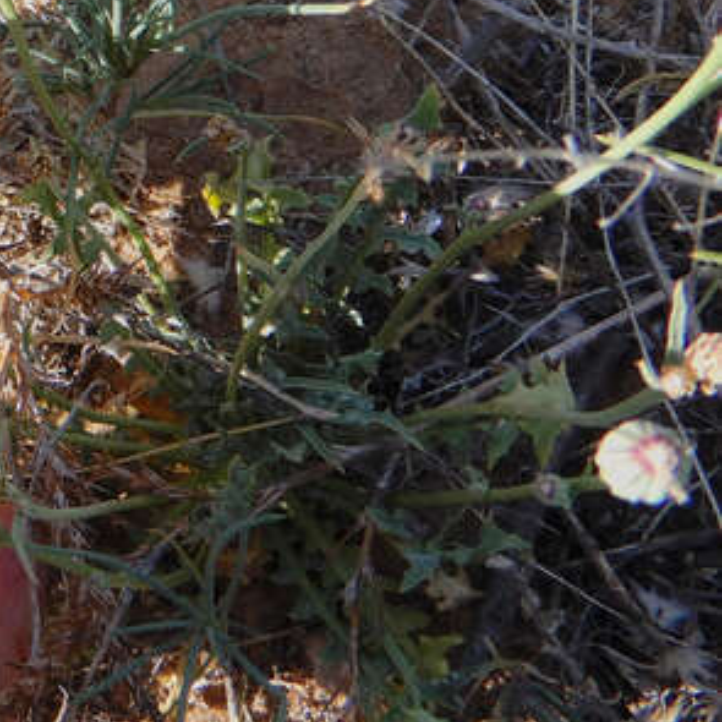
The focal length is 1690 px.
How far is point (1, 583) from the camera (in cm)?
29.6
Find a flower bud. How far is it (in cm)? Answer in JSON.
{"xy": [642, 463], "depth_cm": 22.0}
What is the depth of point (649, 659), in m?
0.295
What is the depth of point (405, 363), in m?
0.305
